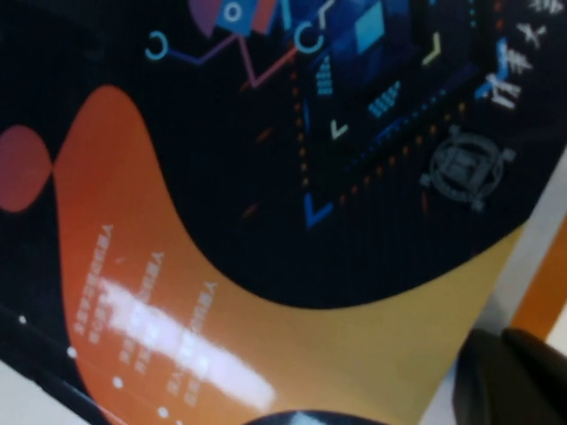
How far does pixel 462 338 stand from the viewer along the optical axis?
0.11 meters

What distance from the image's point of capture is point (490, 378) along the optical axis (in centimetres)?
9.4

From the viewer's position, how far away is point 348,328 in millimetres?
114

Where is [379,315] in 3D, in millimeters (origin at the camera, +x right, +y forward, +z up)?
(20, 112, -19)

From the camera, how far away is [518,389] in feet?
0.29

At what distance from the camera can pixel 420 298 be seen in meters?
0.11

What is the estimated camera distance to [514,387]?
0.294 feet

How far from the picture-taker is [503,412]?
83 mm

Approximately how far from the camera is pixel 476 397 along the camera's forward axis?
0.332 ft

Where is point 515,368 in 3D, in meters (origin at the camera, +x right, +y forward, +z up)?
(0.041, 0.095, -0.025)

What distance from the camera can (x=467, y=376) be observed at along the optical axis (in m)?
0.11

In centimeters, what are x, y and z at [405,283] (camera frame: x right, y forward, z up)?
(2.5, 11.0, -1.2)
